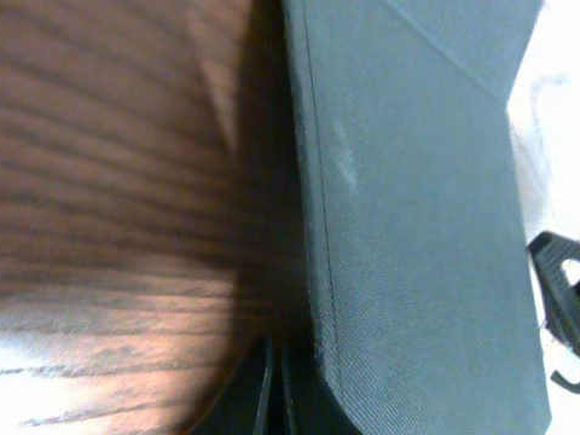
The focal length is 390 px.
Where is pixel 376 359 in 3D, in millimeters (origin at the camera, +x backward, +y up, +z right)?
(-114, -41, 25)

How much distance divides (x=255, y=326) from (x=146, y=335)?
43 millimetres

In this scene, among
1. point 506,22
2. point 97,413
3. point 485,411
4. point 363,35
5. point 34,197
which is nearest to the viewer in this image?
point 34,197

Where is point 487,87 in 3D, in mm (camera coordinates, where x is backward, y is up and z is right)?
(-207, 68, 102)

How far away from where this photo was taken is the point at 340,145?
11.2 centimetres

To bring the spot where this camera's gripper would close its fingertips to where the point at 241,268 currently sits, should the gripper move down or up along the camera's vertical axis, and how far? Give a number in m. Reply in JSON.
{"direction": "up", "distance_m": 0.018}

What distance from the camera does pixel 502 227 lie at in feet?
0.667

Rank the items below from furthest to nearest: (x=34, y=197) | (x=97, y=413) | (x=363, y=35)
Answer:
(x=363, y=35) > (x=97, y=413) > (x=34, y=197)

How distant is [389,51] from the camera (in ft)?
0.439

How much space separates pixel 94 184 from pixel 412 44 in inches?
4.81

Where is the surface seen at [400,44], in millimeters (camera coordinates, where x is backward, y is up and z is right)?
(-139, 61, 39)

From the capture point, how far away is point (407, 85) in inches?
5.64

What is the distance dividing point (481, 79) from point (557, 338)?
0.539ft

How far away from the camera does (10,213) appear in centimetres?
7.1

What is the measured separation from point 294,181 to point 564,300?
194mm

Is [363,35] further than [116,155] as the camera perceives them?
Yes

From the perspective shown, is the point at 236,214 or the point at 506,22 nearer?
the point at 236,214

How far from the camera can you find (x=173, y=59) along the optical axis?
0.085 meters

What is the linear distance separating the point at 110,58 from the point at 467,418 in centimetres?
16.8

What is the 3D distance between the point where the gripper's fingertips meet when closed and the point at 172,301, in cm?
3.2

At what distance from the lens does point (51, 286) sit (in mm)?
81

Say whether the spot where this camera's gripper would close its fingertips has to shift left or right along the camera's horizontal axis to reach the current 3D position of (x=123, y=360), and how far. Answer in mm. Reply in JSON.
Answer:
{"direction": "left", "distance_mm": 39}

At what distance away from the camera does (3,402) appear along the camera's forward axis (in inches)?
3.19

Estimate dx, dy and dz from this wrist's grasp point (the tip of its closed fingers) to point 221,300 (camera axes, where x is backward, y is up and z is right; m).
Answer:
(-0.025, 0.008, -0.016)

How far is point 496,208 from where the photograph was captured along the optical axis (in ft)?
0.660

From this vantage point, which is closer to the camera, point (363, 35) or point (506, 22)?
point (363, 35)
